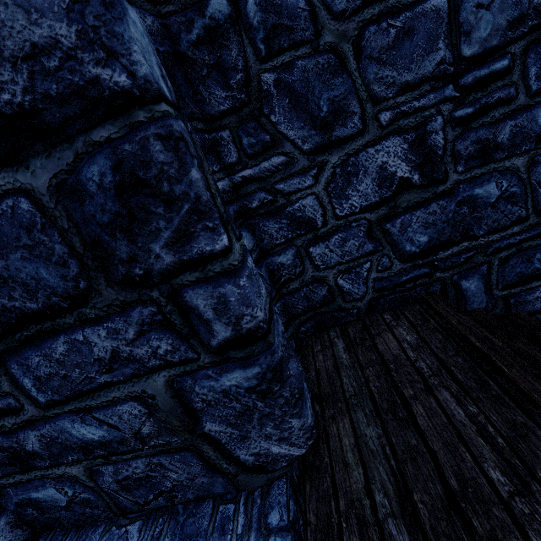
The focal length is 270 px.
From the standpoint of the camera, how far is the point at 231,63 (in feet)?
7.56

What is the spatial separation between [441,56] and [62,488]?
4258mm

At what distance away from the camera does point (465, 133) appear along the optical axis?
93.8 inches

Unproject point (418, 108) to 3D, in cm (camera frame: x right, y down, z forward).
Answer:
(128, -140, 234)

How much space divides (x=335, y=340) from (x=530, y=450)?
1512mm

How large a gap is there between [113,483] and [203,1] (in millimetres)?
3603

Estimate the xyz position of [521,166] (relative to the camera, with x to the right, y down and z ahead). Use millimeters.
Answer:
(2272, -943, 2443)

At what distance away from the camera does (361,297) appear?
9.73 ft

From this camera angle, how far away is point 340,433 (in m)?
1.81

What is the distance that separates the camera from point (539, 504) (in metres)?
1.18

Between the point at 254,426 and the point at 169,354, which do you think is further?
the point at 254,426

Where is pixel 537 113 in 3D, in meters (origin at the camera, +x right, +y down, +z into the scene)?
(2.27, -1.33, 2.30)

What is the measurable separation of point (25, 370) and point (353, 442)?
196 cm

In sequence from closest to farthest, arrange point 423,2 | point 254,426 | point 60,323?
point 60,323 → point 254,426 → point 423,2

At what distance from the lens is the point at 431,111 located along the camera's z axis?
92.1 inches

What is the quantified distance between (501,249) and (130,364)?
338 centimetres

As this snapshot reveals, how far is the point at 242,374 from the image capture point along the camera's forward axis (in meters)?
1.40

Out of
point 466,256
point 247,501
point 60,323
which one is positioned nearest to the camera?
point 60,323

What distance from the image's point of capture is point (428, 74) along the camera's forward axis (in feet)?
7.39

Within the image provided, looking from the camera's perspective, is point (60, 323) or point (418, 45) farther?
point (418, 45)

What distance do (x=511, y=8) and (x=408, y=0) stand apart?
79 cm

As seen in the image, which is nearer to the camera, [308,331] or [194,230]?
[194,230]

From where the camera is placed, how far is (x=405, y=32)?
2168mm
